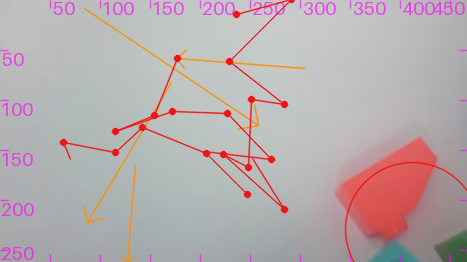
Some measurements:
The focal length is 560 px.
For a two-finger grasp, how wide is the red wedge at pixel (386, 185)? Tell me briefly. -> Something like 0.7 in.
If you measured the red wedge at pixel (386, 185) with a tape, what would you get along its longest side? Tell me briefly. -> Around 1.2 in long.
